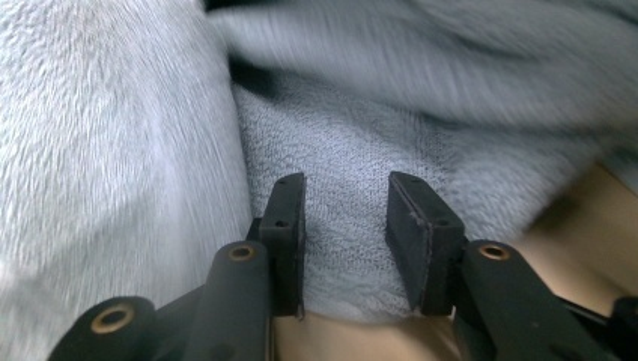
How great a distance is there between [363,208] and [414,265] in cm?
4.3

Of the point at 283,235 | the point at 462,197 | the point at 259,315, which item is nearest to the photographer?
the point at 259,315

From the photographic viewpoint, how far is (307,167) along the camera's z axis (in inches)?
5.61

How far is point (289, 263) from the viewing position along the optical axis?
0.257ft

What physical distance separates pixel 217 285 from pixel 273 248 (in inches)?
0.70

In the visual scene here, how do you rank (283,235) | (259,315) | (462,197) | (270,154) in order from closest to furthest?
(259,315) → (283,235) → (462,197) → (270,154)

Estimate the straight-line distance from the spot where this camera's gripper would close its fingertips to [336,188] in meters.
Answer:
0.021

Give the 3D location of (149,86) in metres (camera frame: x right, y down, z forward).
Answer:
(-0.064, -0.036, 0.124)

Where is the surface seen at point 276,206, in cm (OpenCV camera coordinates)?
(-1.1, 0.7, 8.7)

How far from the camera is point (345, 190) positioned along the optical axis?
13.2cm

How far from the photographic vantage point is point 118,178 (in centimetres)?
10.5

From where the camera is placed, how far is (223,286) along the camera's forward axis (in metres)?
0.062

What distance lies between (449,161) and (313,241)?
0.060m

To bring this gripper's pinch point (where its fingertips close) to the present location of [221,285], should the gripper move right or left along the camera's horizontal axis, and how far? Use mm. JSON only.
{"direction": "left", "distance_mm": 27}

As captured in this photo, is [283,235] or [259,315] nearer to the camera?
[259,315]

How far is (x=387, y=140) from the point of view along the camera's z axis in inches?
5.52

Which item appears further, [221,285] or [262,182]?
[262,182]

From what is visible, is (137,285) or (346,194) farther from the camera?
(346,194)

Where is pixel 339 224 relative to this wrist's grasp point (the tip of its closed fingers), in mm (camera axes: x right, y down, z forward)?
(-1, 10, 8)

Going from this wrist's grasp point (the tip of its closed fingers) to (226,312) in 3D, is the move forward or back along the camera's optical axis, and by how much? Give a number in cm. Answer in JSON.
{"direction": "back", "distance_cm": 5.6}

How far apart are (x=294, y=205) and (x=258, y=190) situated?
2.36 inches

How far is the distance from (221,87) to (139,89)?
0.104 ft

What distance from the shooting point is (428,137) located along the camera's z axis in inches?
5.23

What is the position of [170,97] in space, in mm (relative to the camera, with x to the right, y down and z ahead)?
(-57, -32, 125)

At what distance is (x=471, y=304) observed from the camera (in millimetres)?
64

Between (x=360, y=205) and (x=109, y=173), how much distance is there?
0.283 ft

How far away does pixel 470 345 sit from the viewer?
0.200 feet
